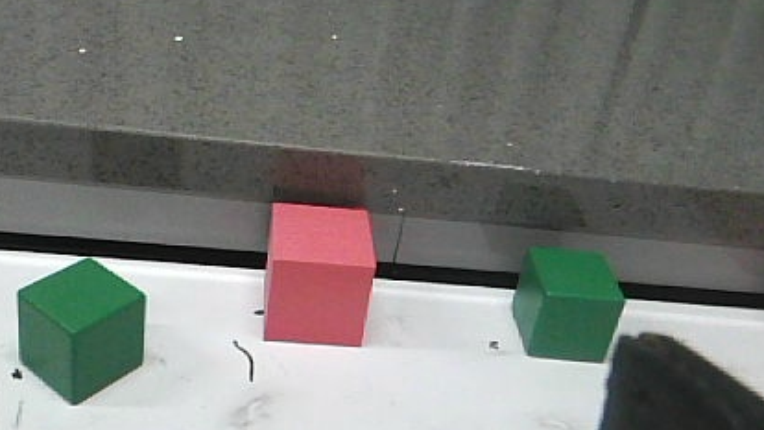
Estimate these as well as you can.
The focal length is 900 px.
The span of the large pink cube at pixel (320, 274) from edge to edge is 60 millimeters.
